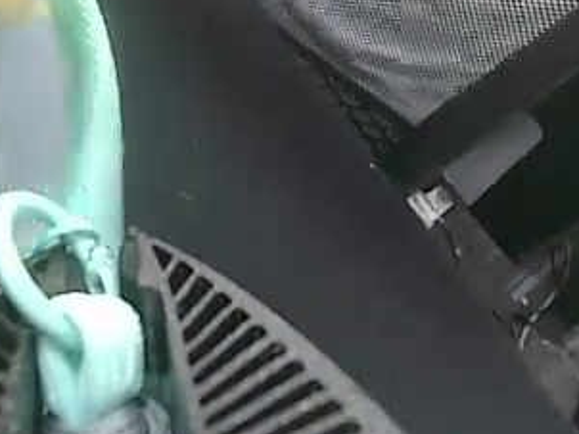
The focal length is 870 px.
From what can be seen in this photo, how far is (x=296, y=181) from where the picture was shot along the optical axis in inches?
20.13

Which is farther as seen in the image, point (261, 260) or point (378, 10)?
point (378, 10)

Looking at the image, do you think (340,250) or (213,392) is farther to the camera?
(340,250)

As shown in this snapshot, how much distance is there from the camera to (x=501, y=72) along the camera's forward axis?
0.697 metres

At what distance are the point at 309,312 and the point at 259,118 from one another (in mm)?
128

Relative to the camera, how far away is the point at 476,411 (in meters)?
0.494

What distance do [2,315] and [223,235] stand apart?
0.342 m

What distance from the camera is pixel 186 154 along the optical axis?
47.1 cm

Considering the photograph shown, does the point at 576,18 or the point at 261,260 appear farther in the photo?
the point at 576,18

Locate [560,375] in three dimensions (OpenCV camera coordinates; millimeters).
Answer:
(527, 307, 1836)

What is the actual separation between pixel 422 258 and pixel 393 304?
0.155 feet

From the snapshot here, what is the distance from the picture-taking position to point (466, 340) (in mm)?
520

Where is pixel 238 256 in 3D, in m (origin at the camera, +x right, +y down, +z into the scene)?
(-0.026, 0.020, 0.453)

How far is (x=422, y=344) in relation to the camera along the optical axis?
0.498 metres

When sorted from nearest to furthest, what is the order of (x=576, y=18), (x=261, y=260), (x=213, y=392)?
(x=213, y=392) → (x=261, y=260) → (x=576, y=18)

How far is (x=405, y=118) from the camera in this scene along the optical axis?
77.6 cm

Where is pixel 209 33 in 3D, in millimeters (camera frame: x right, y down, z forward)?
(-50, -116, 543)

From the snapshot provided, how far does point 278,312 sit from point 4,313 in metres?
0.338

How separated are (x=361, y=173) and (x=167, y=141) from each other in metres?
0.137

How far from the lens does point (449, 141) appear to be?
29.76 inches

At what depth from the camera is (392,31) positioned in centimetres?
74.3

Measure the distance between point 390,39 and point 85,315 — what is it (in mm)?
663

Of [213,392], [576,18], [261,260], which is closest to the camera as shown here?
[213,392]
